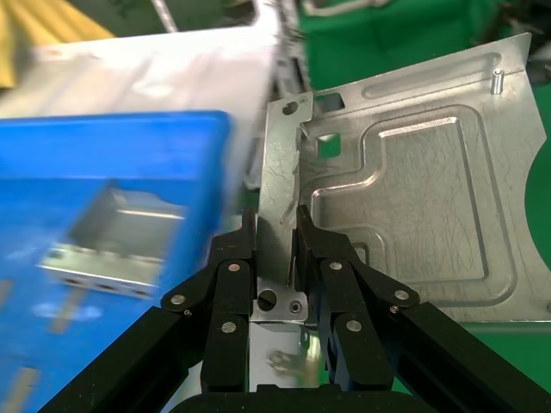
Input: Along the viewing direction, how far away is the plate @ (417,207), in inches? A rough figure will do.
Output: approximately 7 inches
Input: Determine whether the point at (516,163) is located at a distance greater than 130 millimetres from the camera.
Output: yes
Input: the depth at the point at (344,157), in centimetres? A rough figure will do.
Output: approximately 20 centimetres
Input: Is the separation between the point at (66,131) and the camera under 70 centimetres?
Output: yes
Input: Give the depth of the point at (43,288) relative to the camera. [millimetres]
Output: approximately 308 millimetres
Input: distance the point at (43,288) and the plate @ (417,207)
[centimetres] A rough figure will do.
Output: approximately 30 centimetres
